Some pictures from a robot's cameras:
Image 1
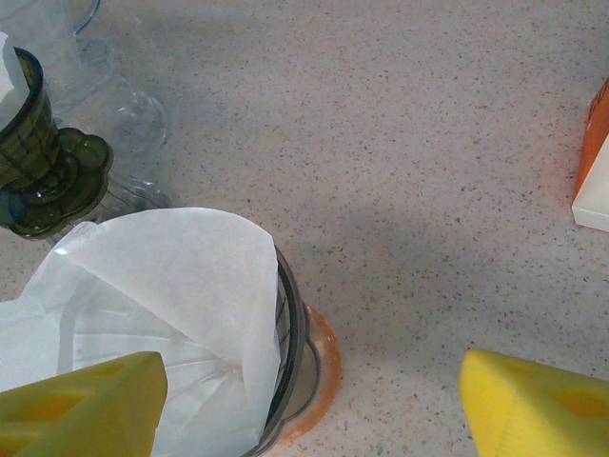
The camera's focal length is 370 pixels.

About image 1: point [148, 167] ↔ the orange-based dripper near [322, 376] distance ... 0.285 meters
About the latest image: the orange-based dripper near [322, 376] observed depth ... 0.274 meters
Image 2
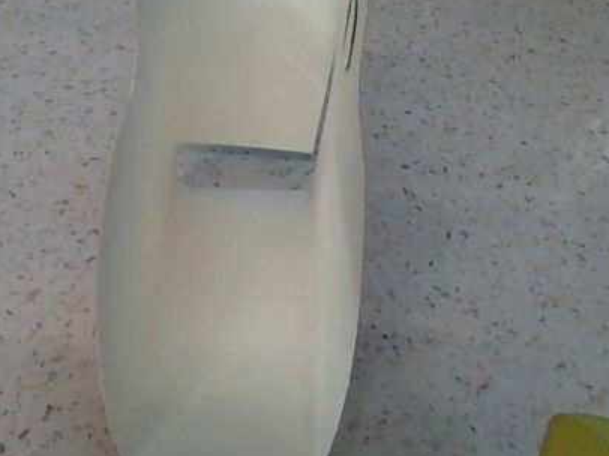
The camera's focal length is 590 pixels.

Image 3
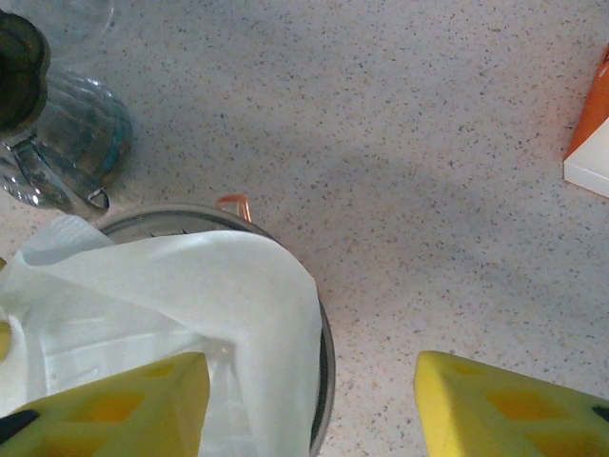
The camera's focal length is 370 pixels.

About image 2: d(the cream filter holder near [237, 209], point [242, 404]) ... 0.080 meters
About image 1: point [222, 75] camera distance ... 0.449 meters
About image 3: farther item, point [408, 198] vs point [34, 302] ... Point [408, 198]
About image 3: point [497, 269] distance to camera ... 0.279 meters
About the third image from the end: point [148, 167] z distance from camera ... 0.403 meters
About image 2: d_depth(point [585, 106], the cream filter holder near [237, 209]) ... 0.088 meters
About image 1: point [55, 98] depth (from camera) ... 0.320 meters
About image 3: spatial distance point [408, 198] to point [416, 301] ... 0.079 meters
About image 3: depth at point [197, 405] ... 0.086 meters
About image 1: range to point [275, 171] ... 0.369 meters
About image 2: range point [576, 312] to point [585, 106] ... 0.138 meters
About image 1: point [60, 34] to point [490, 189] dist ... 0.376 meters
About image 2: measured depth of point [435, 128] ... 0.283 meters
